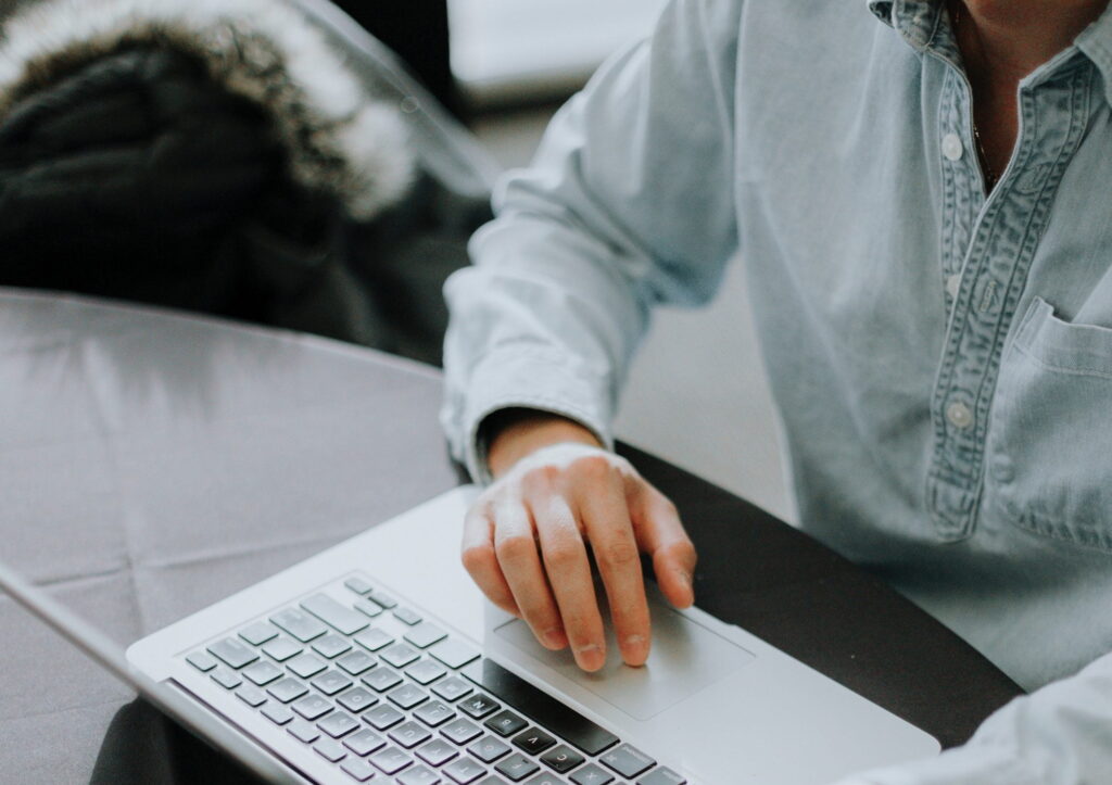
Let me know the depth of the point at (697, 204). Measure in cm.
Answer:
125
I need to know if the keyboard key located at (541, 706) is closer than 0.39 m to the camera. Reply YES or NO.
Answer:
NO.
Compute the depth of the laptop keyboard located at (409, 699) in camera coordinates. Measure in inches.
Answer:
35
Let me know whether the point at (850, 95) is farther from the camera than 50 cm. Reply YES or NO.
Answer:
YES.
